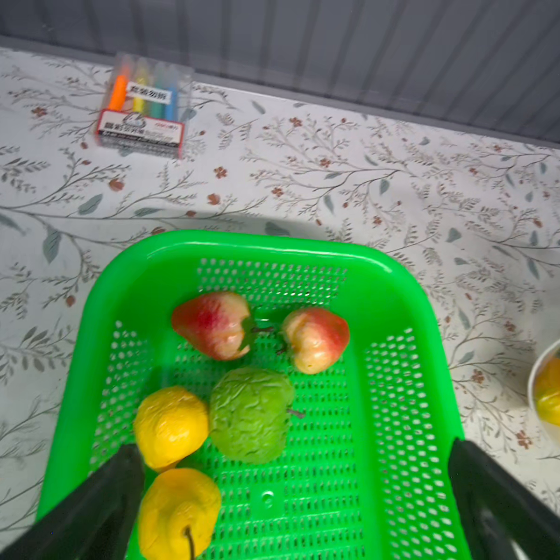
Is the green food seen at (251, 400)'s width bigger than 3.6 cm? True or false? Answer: True.
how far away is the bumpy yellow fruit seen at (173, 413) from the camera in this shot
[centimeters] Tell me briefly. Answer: The bumpy yellow fruit seen at (173, 413) sits about 23.1 cm away.
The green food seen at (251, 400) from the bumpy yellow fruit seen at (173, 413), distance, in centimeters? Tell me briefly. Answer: Best guess: 5.8 cm.
